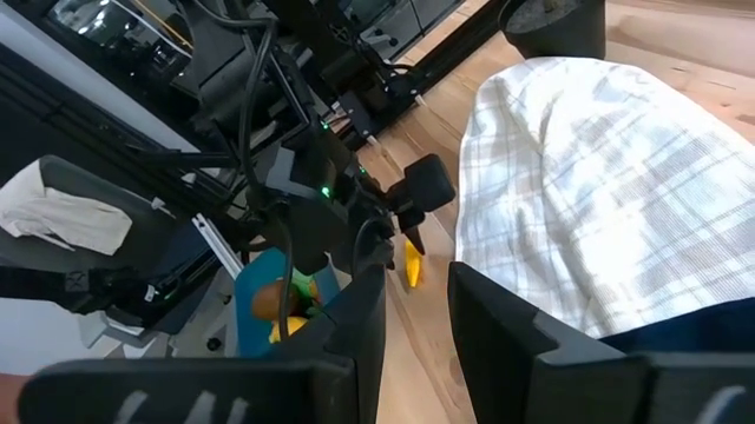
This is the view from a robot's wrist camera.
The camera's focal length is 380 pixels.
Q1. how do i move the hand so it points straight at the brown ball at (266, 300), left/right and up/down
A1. Left 15.9 centimetres; down 21.5 centimetres.

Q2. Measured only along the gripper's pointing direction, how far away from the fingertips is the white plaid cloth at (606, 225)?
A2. 21.1 centimetres.

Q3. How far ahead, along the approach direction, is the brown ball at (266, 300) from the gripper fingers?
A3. 31.0 centimetres.

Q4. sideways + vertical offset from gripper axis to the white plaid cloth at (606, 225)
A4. Right 18.4 centimetres; down 7.2 centimetres.

